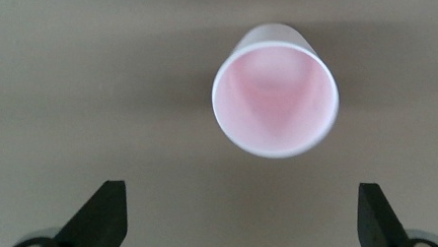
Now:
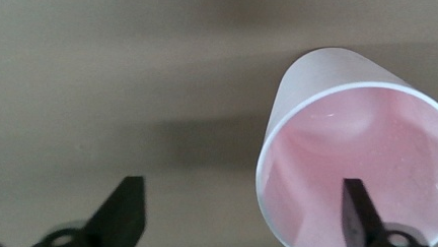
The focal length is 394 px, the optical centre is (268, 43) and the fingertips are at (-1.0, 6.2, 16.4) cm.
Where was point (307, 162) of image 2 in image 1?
[252, 96]
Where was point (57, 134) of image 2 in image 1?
[86, 78]
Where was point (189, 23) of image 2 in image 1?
[177, 1]
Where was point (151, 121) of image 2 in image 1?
[152, 71]
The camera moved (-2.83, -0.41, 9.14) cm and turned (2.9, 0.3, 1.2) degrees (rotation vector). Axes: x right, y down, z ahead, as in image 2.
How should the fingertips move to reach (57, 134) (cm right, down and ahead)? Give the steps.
In image 1: (86, 78)
Lens distortion: small
Corrected for the turn = (86, 78) rotated by (-2.9, -0.3, -1.2) degrees = (83, 102)
Disparity in y = 102 - 134 = -32 px
Pixels from centre = 102 - 43 = 59 px
Depth = (focal length * move down - pixels from centre * move ahead) / disparity = (394 * (-0.41) - 59 * 9.14) / (-32) = (-161.54 - 539.26) / (-32) = -700.8 / (-32) = 21.9 cm
Right of the camera ≈ -11.9 cm
Down from the camera ≈ 5.1 cm
From the fingertips = (right, down, depth) - fingertips = (-11.9, 5.1, 21.9) - (-1.0, 6.2, 16.4) = (-10.9, -1.1, 5.5) cm
If I closed now, would that point be between the fingertips? no
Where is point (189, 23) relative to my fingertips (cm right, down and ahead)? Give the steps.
In image 1: (177, 1)
Lens distortion: small
Corrected for the turn = (177, 1) rotated by (-2.9, -0.3, -1.2) degrees = (175, 23)
Disparity in x = 175 - 189 = -14 px
Pixels from centre = 175 - 268 = -93 px
Depth = (focal length * move right - pixels from centre * move ahead) / disparity = (394 * (-2.83) - (-93) * 9.14) / (-14) = (-1115.02 - (-850.02)) / (-14) = -265 / (-14) = 18.9 cm
Right of the camera = (x - centre x) * depth / focal length = (189 - 268) * 18.9 / 394 = -3.8 cm
Down from the camera = (y - centre y) * depth / focal length = (23 - 43) * 18.9 / 394 = -1.0 cm
From the fingertips = (right, down, depth) - fingertips = (-3.8, -1.0, 18.9) - (-1.0, 6.2, 16.4) = (-2.8, -7.2, 2.5) cm
If I closed now, would that point be between the fingertips? no
